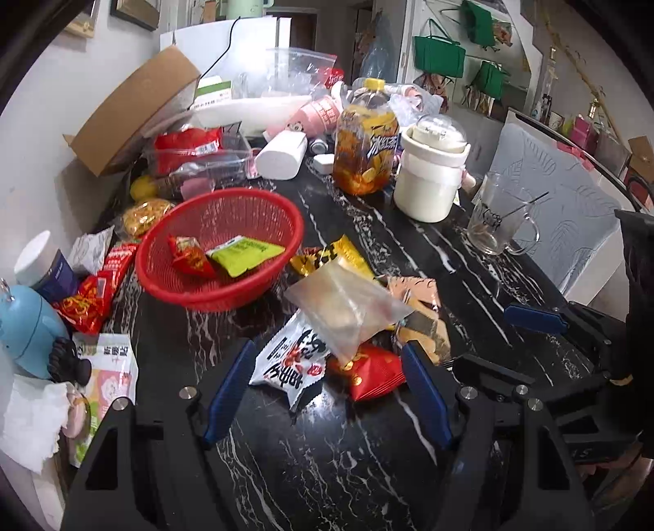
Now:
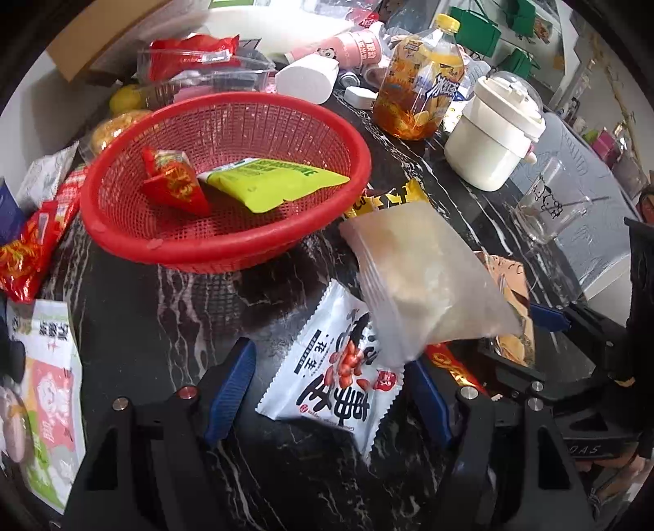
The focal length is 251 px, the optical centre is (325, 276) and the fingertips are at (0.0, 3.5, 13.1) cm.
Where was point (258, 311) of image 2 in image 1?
[246, 331]
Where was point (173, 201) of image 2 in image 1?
[192, 271]
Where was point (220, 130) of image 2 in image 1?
[217, 216]
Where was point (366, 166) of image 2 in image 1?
[298, 238]
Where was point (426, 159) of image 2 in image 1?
[382, 207]
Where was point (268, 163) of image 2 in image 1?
[246, 242]
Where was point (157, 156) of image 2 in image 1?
[178, 242]
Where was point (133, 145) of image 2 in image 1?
[161, 233]
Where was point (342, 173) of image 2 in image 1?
[288, 244]
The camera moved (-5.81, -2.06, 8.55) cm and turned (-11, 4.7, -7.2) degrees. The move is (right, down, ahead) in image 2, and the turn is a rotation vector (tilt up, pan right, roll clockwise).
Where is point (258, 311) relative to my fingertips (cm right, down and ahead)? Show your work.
Same point in image 1: (246, 331)
Lens distortion: too large to triangulate
Estimated depth ~ 13.4 cm
Right of the camera = (x - centre x) * depth / focal length = (258 - 325) * 13.4 / 251 = -3.6 cm
Down from the camera = (y - centre y) * depth / focal length = (311 - 276) * 13.4 / 251 = 1.9 cm
Offset = (right, down, depth) - fingertips = (-3.6, 1.9, 13.4) - (0.0, 3.5, 13.1) = (-3.6, -1.6, 0.3) cm
If I closed now, would that point be between the fingertips? maybe
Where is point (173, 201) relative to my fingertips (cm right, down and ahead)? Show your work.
Same point in image 1: (192, 271)
Lens distortion: too large to triangulate
Estimated depth ~ 13.3 cm
Right of the camera ~ -9.6 cm
Down from the camera ~ -4.8 cm
Offset = (right, down, depth) - fingertips = (-9.6, -4.8, 13.3) - (0.0, 3.5, 13.1) = (-9.6, -8.3, 0.2) cm
If I closed now, would that point be between the fingertips? no
